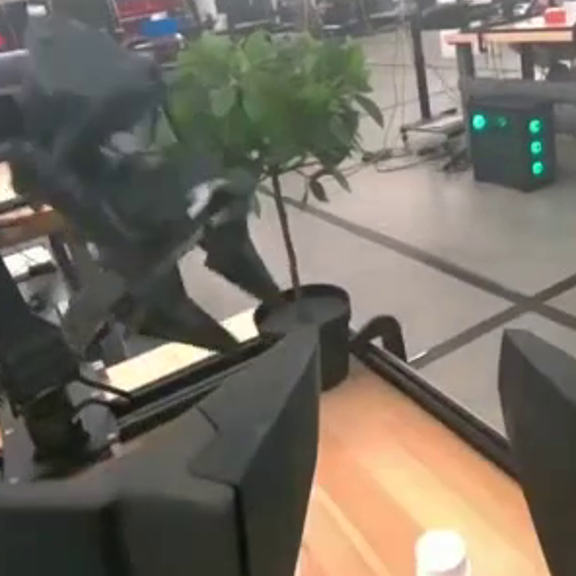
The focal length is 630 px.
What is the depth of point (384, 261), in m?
3.213
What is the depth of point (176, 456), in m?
0.064
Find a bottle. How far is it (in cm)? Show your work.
Pixel: (450, 571)
Edges: (417, 569), (469, 569)
Apparent size = 469 − 417 = 52 px
True size ≈ 3.8 cm
Distance from the camera = focal length × true size / apparent size = 630 × 3.8 / 52 = 46.0 cm
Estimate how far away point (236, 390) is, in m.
0.081
